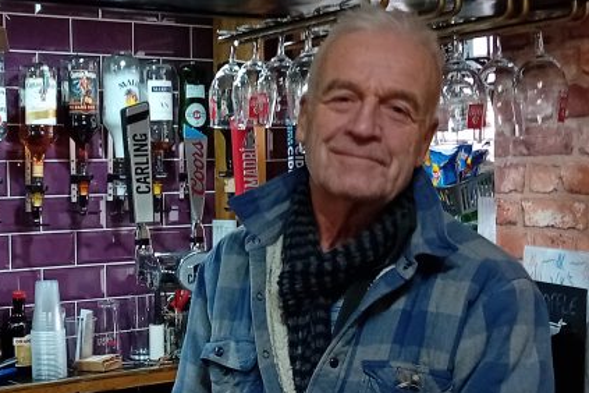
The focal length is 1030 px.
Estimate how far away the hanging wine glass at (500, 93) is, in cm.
242.2
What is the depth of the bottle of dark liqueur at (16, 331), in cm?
398.8
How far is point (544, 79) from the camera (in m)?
2.385
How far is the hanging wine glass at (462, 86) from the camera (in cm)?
238.1
